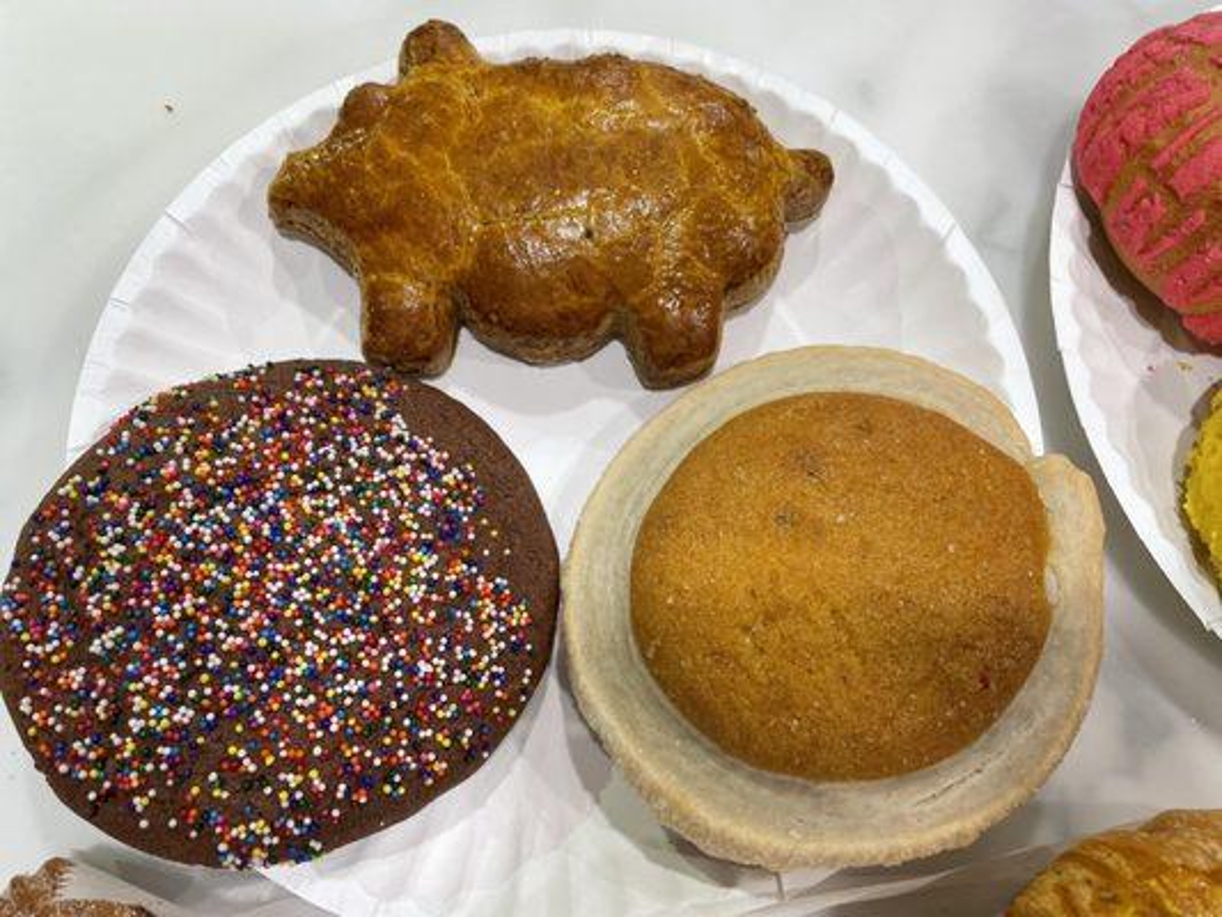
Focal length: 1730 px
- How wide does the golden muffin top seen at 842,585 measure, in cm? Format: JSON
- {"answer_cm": 9}
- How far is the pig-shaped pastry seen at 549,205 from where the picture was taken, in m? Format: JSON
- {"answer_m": 0.41}
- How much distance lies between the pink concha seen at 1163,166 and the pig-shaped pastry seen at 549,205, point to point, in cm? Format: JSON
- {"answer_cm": 15}
